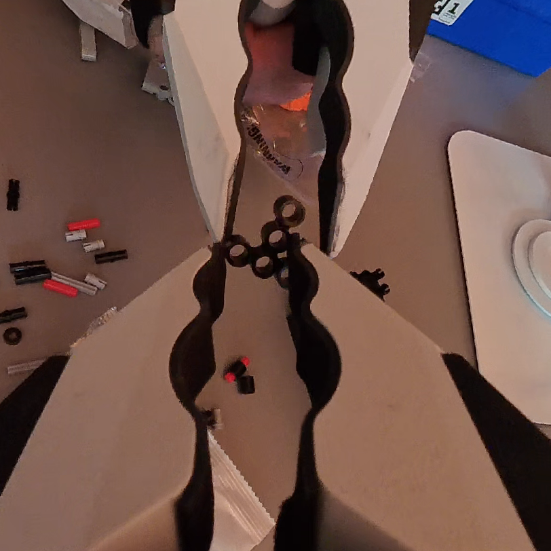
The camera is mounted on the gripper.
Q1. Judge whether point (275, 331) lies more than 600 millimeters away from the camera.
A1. no

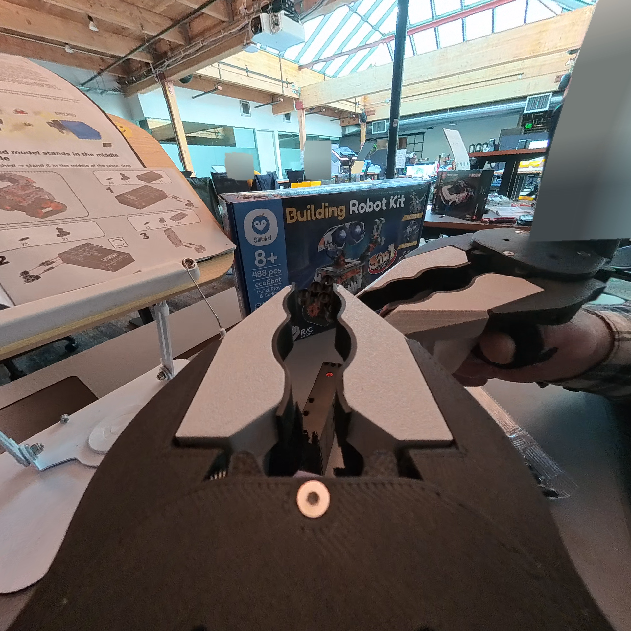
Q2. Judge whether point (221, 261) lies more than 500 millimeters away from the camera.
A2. no

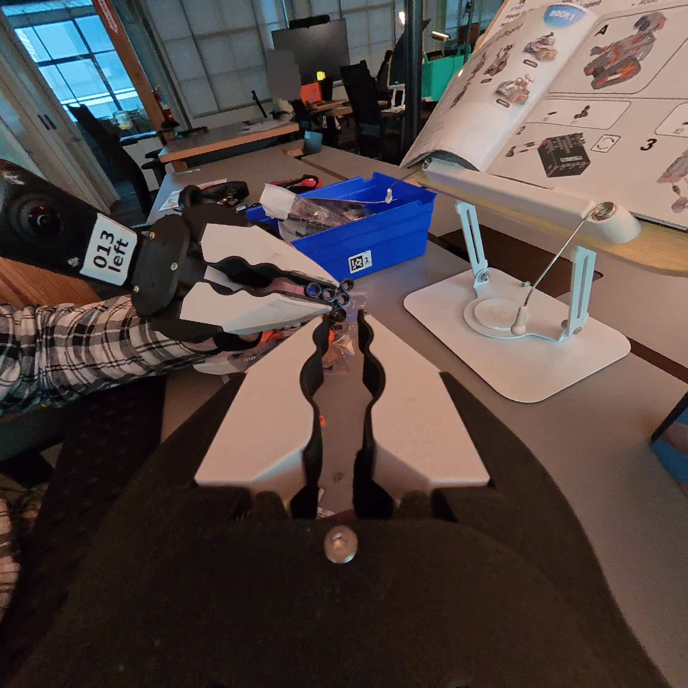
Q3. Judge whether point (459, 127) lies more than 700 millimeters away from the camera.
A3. no

